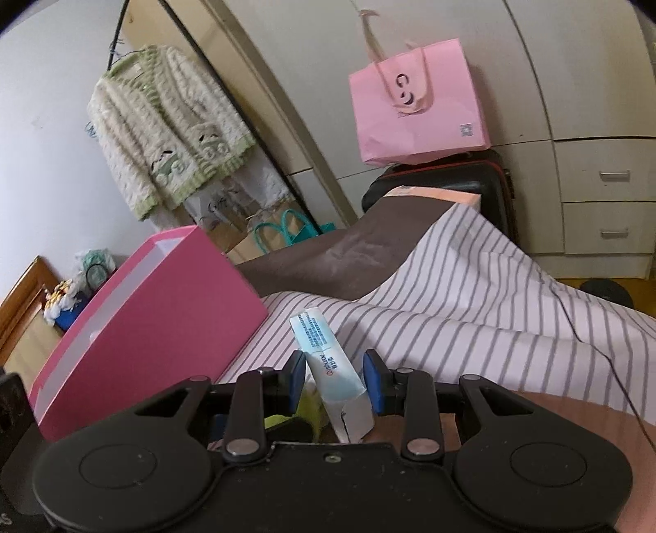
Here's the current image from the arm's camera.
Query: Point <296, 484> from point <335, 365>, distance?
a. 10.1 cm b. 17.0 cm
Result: a
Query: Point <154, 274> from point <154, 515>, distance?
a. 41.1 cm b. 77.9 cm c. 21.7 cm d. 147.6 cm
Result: c
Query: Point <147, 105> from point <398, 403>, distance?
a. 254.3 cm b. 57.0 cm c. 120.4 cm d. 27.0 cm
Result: c
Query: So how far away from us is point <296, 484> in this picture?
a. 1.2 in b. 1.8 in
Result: b
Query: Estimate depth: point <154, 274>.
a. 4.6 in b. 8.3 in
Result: b
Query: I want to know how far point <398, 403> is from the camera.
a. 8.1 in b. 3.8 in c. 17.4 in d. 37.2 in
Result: b
